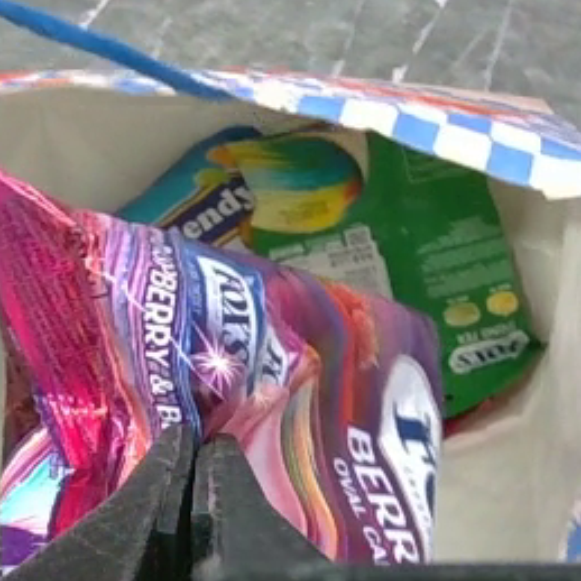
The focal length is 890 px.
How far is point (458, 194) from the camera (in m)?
0.422
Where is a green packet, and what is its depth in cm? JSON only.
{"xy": [360, 211], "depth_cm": 42.6}
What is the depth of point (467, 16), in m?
0.598
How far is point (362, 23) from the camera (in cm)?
60.7
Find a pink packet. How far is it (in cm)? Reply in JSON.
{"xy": [144, 330], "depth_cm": 15.6}
